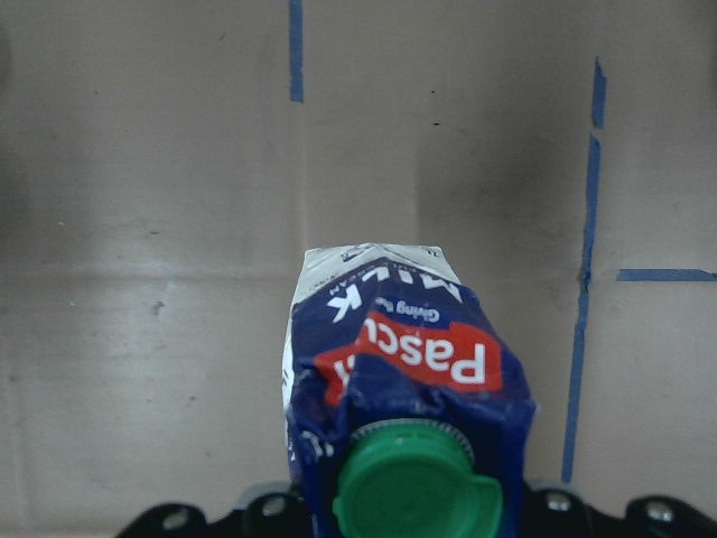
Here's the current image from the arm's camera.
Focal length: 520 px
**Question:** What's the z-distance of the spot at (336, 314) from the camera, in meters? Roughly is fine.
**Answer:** Around 0.15 meters.

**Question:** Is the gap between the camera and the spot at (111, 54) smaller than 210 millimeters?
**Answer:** No.

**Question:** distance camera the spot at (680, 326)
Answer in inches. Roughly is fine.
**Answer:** The camera is 17 inches from the spot at (680, 326).

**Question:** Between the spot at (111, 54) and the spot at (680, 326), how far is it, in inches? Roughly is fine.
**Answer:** ~20 inches

